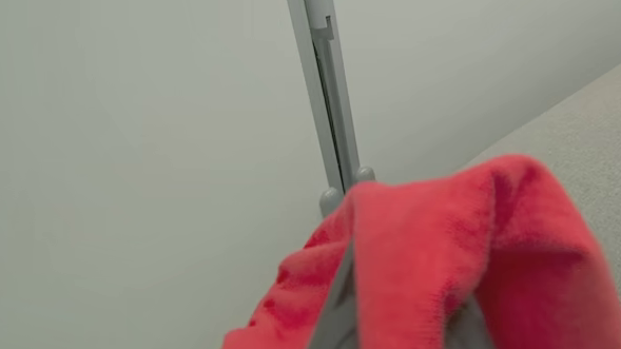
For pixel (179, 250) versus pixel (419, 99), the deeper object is pixel (419, 99).
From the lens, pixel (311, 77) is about 77.0 centimetres away.
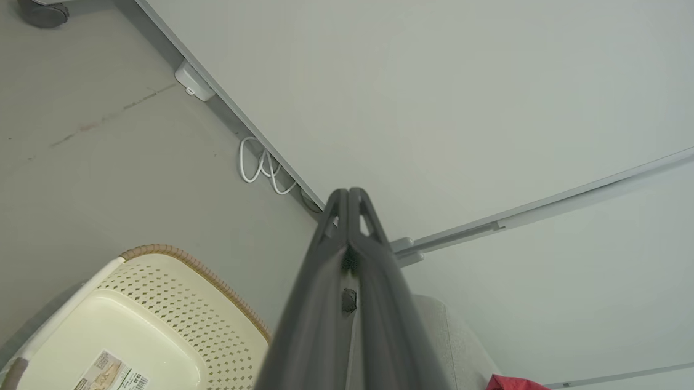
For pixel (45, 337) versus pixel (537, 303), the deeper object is pixel (537, 303).
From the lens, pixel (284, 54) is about 63.2 centimetres away.
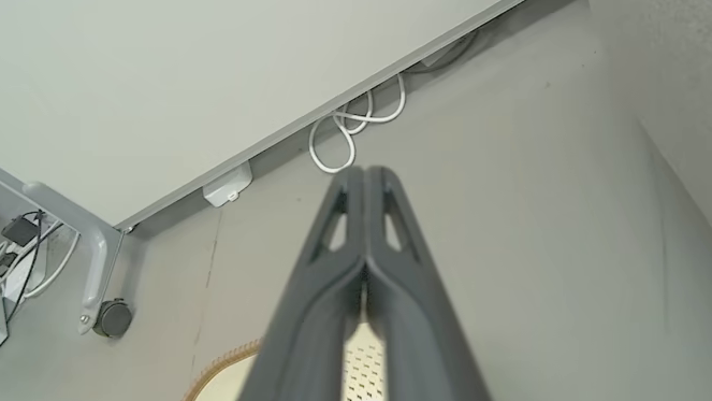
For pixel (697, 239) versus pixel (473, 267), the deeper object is pixel (473, 267).
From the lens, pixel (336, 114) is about 91.9 centimetres away.
